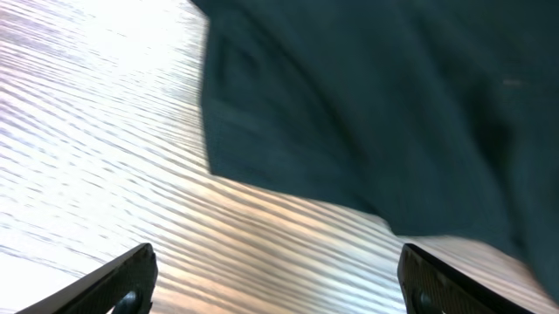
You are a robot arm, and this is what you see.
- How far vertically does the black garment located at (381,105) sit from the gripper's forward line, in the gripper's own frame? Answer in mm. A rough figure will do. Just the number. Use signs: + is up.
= +20
